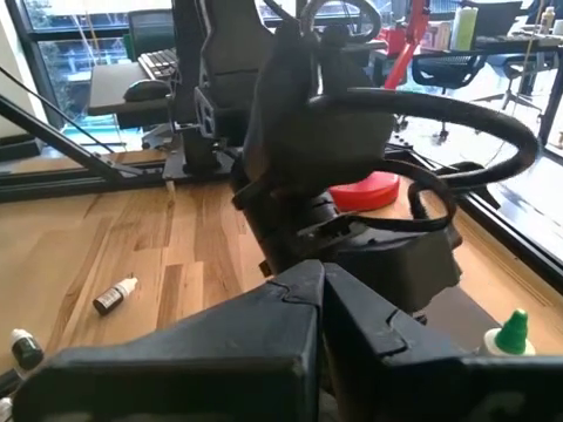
**how far between the point at <558, 86> and the point at <399, 331>
Answer in feet. Number only.**
11.5

**From the camera, how far is the point at <399, 331>? Answer in feet. Number only.**
0.2

**Tell me the distance from the viewpoint to the point at <561, 220>. Answer in feet. Number only.**
6.8

**If I'm looking through this camera, how far away is the point at <449, 61>? Answer in feet. Number only.**
9.5

**Is the point at <558, 86> less than 20 feet out from the lens? Return a boolean.**
true

**Tell me how far it is between the point at <561, 220> and the point at <548, 203>. Answer in feet. Number only.**
0.7

**In this picture, how far from the camera is the point at <124, 103>? Answer in feet. Number only.**
2.8

**How far away from the viewer does the point at <548, 203> sit? Answer in feet. Number only.**
7.4

